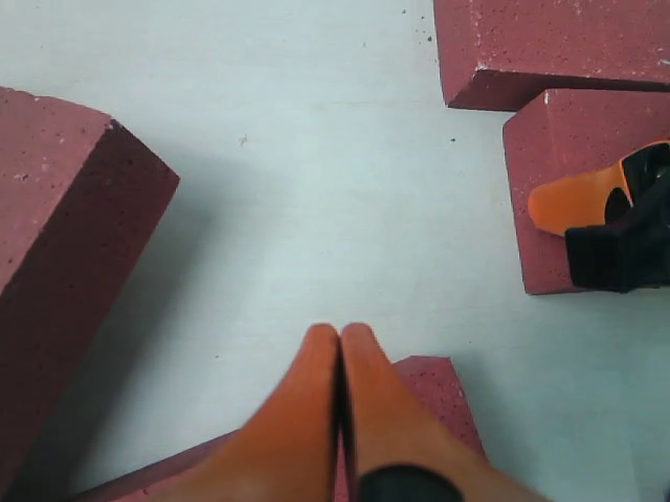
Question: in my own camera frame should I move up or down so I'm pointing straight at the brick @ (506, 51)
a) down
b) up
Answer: b

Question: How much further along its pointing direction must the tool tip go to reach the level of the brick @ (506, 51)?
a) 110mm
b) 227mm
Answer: b

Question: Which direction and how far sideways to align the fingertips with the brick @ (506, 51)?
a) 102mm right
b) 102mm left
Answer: a

